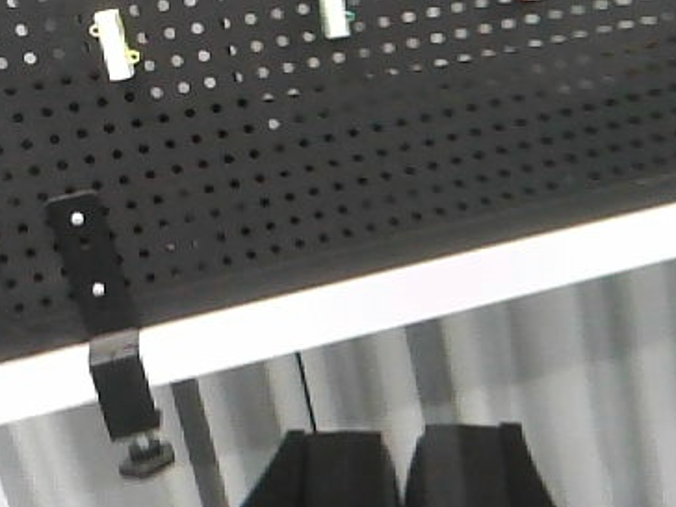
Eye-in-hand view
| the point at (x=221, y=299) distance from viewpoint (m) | 0.60 |
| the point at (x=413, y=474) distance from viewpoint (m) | 0.11 |
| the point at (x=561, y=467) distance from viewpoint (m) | 1.46 |
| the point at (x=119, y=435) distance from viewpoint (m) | 0.58 |
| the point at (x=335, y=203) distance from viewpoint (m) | 0.59 |
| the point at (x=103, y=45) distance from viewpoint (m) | 0.53 |
